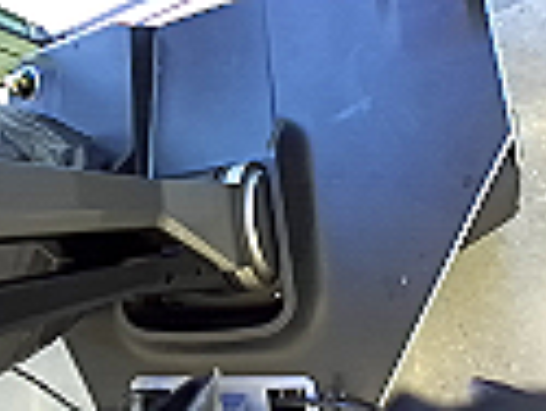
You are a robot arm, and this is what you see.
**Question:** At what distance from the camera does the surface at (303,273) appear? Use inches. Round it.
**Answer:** The surface at (303,273) sits 15 inches from the camera.

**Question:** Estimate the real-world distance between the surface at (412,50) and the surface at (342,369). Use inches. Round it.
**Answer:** The surface at (412,50) and the surface at (342,369) are 12 inches apart.

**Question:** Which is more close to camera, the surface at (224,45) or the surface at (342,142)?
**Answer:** Between the surface at (342,142) and the surface at (224,45), the nearer to the camera turns out to be the surface at (342,142).

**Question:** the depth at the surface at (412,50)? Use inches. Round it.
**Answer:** In camera coordinates, the surface at (412,50) has a depth of 15 inches.

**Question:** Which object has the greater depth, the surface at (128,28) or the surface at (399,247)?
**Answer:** Of the surface at (128,28) and the surface at (399,247), the more remote from the camera is the surface at (128,28).

